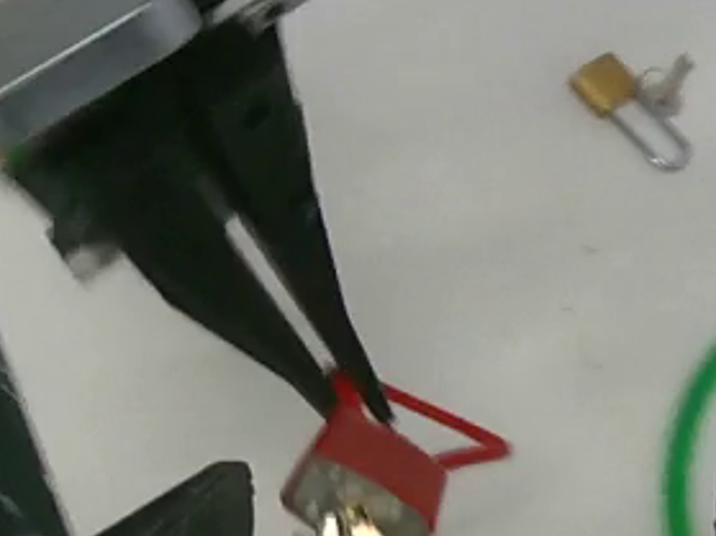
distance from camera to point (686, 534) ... 16.4 in
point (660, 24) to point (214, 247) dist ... 15.3 in
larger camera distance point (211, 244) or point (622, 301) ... point (622, 301)
